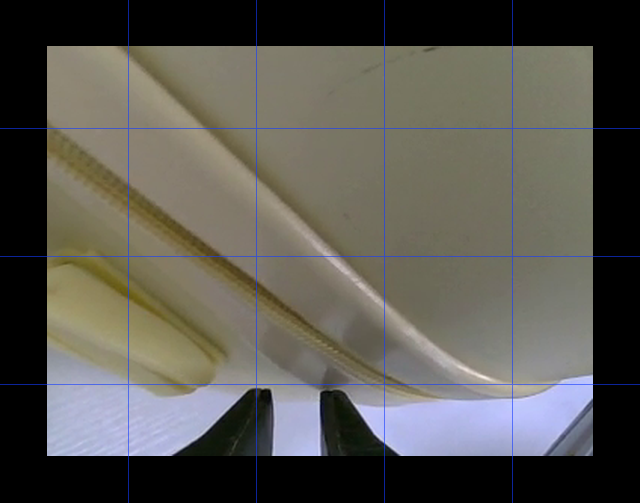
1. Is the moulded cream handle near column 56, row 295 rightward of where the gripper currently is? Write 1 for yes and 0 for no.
0
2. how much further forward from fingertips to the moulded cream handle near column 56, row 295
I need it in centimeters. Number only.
1
